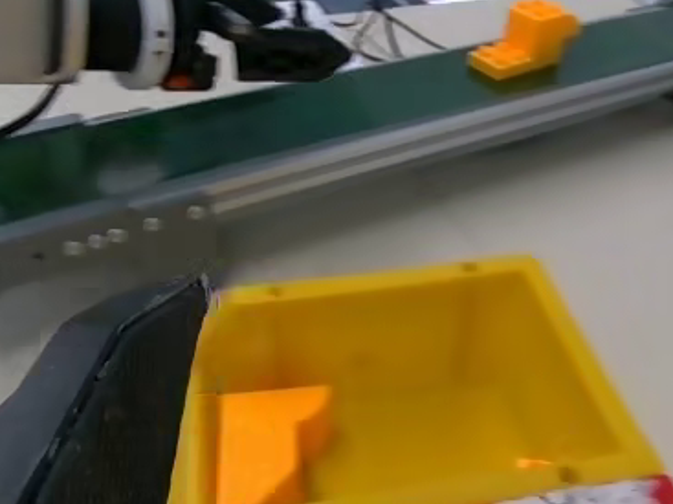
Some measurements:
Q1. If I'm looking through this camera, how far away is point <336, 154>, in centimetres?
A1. 44.0 cm

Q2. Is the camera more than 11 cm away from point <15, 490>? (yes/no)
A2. no

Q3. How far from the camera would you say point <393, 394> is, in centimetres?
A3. 37.1 cm

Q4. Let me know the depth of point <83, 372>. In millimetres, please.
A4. 72 mm

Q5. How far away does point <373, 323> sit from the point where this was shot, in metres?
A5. 0.340 m

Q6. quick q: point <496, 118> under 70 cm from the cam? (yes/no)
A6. yes

